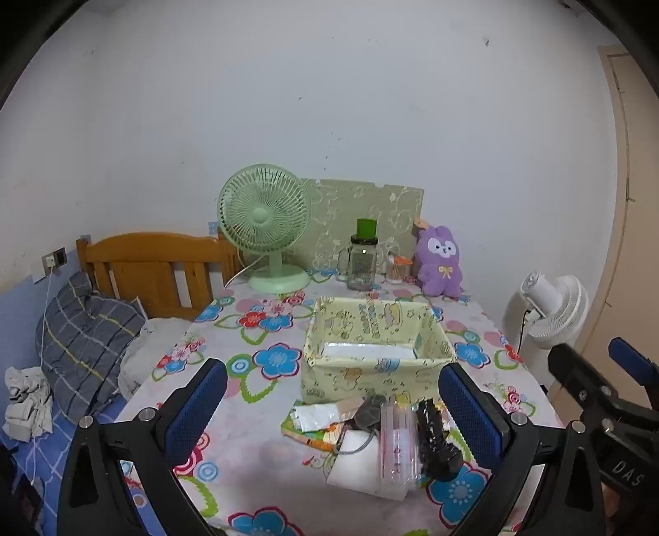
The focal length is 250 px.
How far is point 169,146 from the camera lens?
0.649 metres

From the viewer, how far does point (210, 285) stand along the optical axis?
85.4 cm

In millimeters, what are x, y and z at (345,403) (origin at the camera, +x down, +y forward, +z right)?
(143, 295, 17)

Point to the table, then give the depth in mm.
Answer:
(255, 466), 239 mm

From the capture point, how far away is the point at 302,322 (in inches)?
21.24

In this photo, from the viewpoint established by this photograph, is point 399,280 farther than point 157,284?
No

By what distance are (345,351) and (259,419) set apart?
19.3 cm

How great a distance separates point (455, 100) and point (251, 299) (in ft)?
2.827

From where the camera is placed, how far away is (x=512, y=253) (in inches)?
30.03

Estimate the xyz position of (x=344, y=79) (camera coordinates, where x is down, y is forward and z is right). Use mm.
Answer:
(-624, 566, 38)

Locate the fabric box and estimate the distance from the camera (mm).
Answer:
(377, 363), 286 mm

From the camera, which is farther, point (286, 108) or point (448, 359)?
point (286, 108)

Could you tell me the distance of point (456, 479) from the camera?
21.7cm

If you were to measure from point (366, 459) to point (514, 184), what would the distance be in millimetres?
919

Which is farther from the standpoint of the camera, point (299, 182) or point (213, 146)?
point (213, 146)

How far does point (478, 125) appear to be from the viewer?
59.3 cm

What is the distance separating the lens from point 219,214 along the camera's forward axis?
0.541m

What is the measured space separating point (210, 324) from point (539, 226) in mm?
1125

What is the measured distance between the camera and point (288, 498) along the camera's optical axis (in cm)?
20.6
